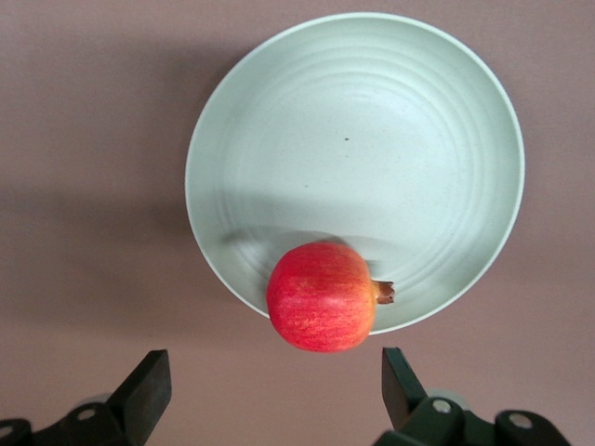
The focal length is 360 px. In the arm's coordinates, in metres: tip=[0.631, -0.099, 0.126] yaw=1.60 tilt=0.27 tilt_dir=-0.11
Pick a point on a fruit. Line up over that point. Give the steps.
Fruit: pixel (321, 295)
Where the gripper would land: (286, 271)
Gap right in the picture: about 0.023 m
Gap up in the picture: about -0.011 m
Picture right, in the arm's axes = (cos(yaw), sin(yaw)) = (cos(1.60), sin(1.60)) = (-0.029, 1.000)
Picture up, in the arm's axes = (-sin(yaw), cos(yaw)) = (-1.000, -0.029)
Move = gap right * picture right + gap up * picture up = 0.023 * (-0.029, 1.000) + (-0.011) * (-1.000, -0.029) = (0.010, 0.023) m
Target = tip + move = (0.631, -0.099) + (0.010, 0.023) = (0.641, -0.076) m
Length of the move = sqrt(0.010^2 + 0.023^2) = 0.025 m
Lined up already (within 0.02 m)? 0.025 >= 0.02, so no
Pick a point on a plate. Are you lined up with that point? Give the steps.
Plate: pixel (372, 139)
Where the gripper would land: (286, 271)
Gap right in the picture: about 0.057 m
Gap up in the picture: about 0.077 m
Picture right, in the arm's axes = (cos(yaw), sin(yaw)) = (cos(1.60), sin(1.60)) = (-0.029, 1.000)
Picture up, in the arm's axes = (-sin(yaw), cos(yaw)) = (-1.000, -0.029)
Move = gap right * picture right + gap up * picture up = 0.057 * (-0.029, 1.000) + 0.077 * (-1.000, -0.029) = (-0.079, 0.055) m
Target = tip + move = (0.631, -0.099) + (-0.079, 0.055) = (0.552, -0.044) m
Length of the move = sqrt((-0.079)^2 + 0.055^2) = 0.096 m
Lined up (within 0.02 m)? 0.096 >= 0.02, so no
